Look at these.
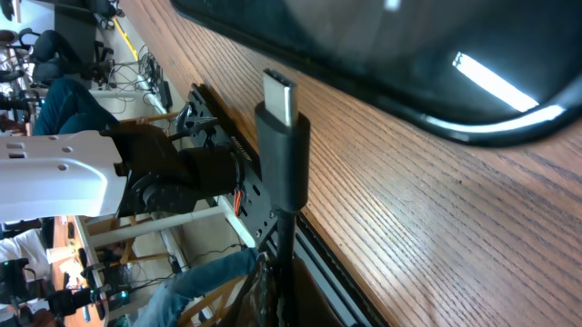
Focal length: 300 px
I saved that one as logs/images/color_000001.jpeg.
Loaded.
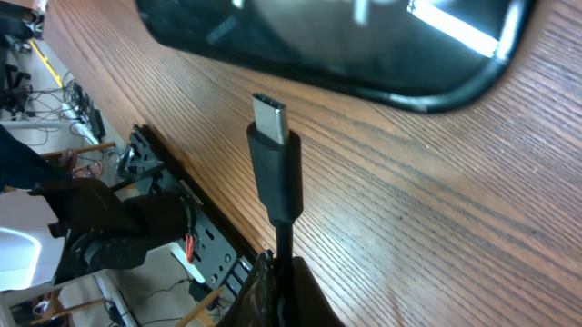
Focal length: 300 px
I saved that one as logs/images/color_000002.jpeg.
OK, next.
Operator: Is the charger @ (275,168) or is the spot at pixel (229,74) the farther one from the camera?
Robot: The spot at pixel (229,74)
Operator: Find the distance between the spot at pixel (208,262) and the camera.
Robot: 35.0 centimetres
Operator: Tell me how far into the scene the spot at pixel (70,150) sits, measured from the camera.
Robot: 199.0 centimetres
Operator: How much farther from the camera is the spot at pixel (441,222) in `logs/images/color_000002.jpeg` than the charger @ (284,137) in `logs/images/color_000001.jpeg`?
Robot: 16.2 centimetres
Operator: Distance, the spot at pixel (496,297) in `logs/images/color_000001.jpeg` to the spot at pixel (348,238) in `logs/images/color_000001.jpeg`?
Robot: 12.6 centimetres
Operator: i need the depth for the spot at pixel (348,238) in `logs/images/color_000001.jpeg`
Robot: 29.7 centimetres
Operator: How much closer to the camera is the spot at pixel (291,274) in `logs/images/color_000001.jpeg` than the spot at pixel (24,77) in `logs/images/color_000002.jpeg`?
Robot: 288.1 centimetres
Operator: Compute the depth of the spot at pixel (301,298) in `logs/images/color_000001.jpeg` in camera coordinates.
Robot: 6.6 centimetres
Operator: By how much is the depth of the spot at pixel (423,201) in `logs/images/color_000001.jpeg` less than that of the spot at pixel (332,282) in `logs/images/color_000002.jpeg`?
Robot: 5.0 centimetres
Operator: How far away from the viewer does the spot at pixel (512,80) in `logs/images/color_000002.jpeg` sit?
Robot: 19.9 centimetres
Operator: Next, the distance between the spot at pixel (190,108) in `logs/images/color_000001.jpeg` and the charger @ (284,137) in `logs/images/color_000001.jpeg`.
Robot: 40.2 centimetres
